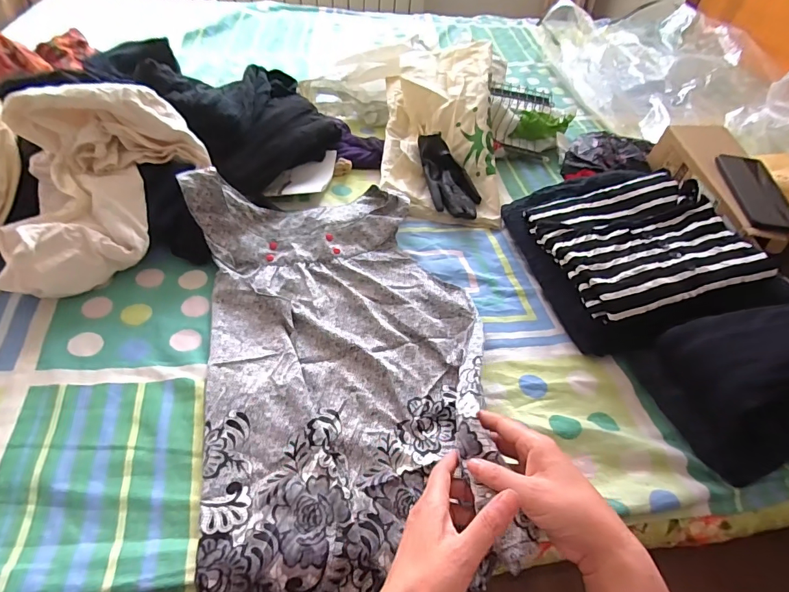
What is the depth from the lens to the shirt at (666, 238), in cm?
59.6
